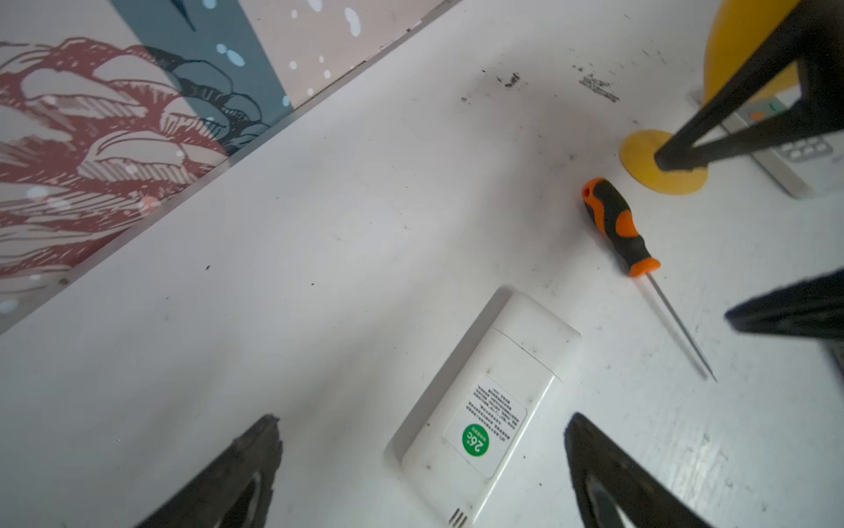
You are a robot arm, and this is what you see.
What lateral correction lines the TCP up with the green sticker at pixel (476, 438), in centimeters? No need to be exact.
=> 3 cm right
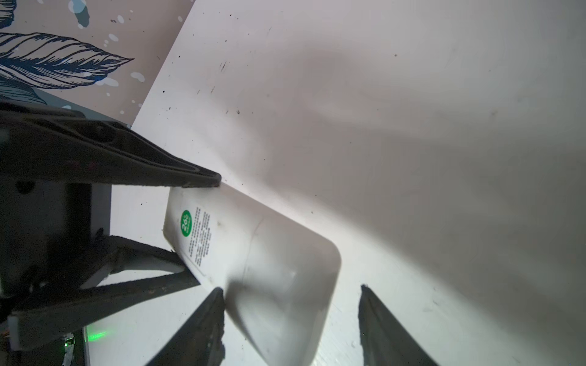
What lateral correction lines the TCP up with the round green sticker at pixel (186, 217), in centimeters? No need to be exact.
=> 6 cm left
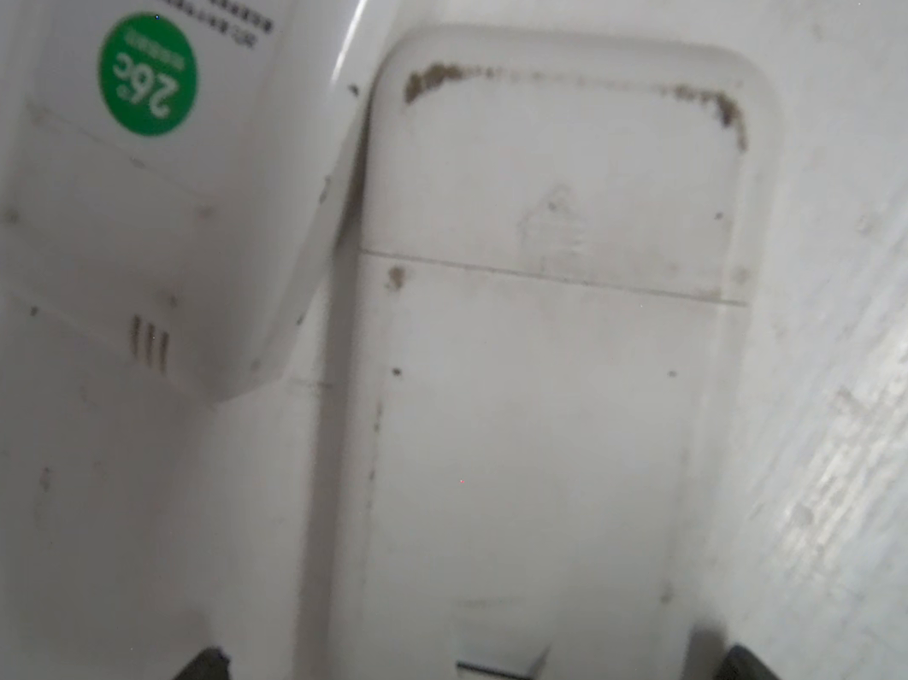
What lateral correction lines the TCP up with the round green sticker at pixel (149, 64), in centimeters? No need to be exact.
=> 4 cm left
